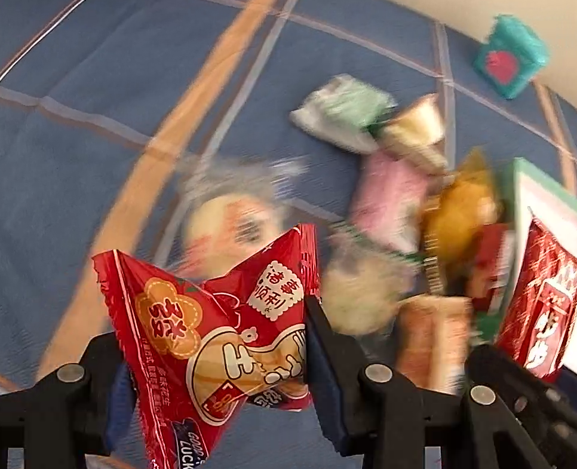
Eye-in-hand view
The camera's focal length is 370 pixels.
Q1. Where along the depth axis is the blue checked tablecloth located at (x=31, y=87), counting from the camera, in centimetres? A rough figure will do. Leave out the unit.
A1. 25

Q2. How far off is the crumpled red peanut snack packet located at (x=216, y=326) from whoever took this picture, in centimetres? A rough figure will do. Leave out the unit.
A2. 9

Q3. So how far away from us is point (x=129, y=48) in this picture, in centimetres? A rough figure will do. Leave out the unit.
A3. 29

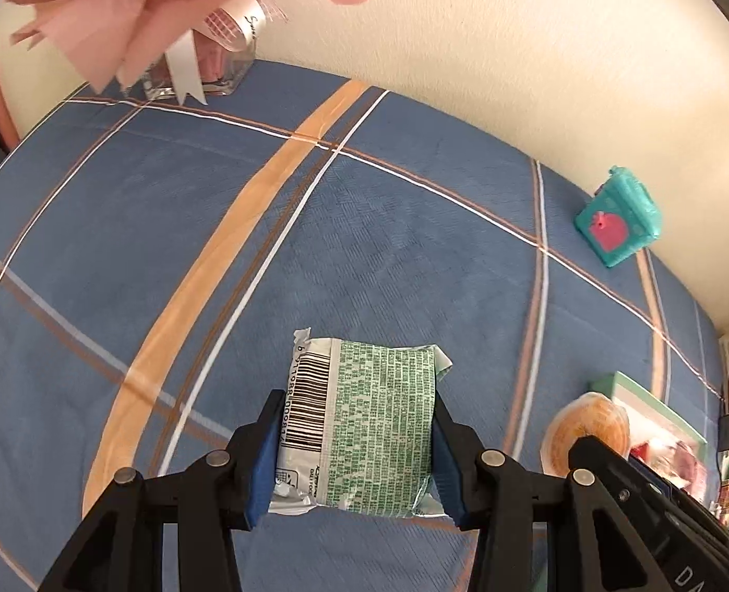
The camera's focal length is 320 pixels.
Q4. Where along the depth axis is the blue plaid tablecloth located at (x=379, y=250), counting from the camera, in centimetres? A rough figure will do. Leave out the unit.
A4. 22

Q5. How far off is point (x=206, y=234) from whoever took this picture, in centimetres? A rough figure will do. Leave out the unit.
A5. 20

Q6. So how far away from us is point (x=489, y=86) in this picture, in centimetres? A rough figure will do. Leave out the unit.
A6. 31

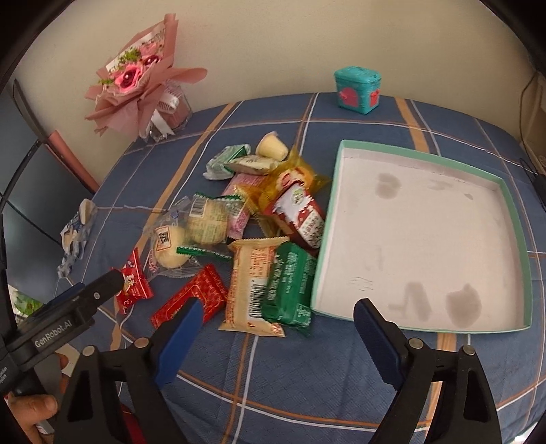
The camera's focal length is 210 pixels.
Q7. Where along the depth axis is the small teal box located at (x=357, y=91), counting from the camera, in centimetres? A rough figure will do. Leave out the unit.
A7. 30

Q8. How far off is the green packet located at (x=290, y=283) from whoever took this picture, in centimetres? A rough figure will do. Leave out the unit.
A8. 18

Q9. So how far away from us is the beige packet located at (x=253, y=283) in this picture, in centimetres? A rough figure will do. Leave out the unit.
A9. 19

